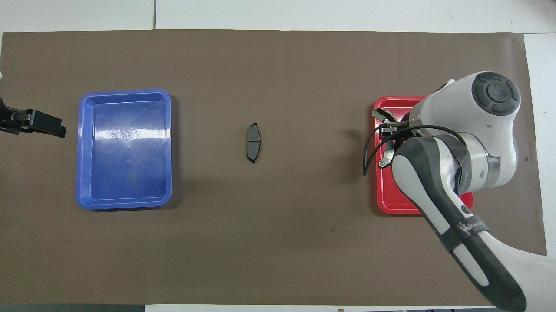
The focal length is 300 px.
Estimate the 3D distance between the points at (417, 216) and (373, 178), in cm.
15.9
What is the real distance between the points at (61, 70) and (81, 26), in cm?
14.9
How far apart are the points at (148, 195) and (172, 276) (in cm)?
23.5
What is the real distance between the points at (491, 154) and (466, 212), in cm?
10.8
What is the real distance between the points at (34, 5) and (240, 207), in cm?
89.8
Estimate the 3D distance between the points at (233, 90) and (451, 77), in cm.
65.0
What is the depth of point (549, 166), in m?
0.850
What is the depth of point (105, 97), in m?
0.854
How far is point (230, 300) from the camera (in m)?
0.812
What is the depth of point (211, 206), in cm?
84.3
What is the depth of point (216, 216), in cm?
84.2
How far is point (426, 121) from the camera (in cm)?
53.5
